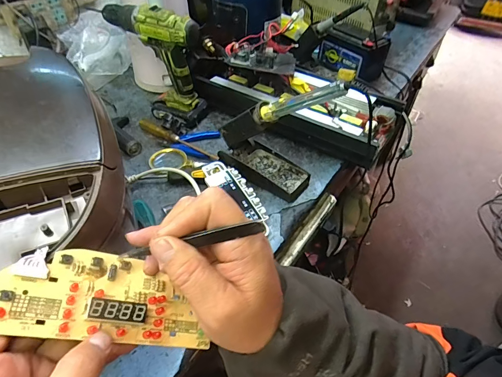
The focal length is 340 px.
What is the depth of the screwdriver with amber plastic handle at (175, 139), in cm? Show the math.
Endpoints: (139, 121), (213, 160)
True size ≈ 16.6 cm
Size in pixels = √((213 − 139)² + (160 − 121)²) = 84 px
Depth = focal length × true size / size in pixels = 340 × 16.6 / 84 = 67.2 cm
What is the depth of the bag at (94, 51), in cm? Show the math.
Endpoints: (80, 15), (127, 70)
True size ≈ 17.9 cm
Size in pixels = √((127 − 80)² + (70 − 15)²) = 72 px
Depth = focal length × true size / size in pixels = 340 × 17.9 / 72 = 84.5 cm
